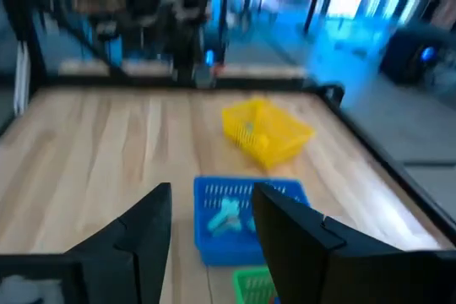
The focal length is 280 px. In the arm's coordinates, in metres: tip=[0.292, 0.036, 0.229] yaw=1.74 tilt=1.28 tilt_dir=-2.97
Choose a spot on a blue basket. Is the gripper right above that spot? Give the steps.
Blue basket: pixel (231, 249)
Spot straight below the gripper: below the picture
Gap right in the picture ≈ 0.036 m
Gap up in the picture ≈ 0.104 m
Picture right, in the arm's axes = (cos(yaw), sin(yaw)) = (cos(1.74), sin(1.74)) = (-0.168, 0.986)
Picture up, in the arm's axes = (-sin(yaw), cos(yaw)) = (-0.986, -0.168)
Move = gap right × picture right + gap up × picture up = 0.036 × (-0.168, 0.986) + 0.104 × (-0.986, -0.168) = (-0.109, 0.018) m
New position = tip + move = (0.292, 0.036) + (-0.109, 0.018) = (0.183, 0.054) m
Length of the move = √((-0.109)² + 0.018²) = 0.110 m
Lined up (within 0.02 m)? 0.110 ≥ 0.02, so no
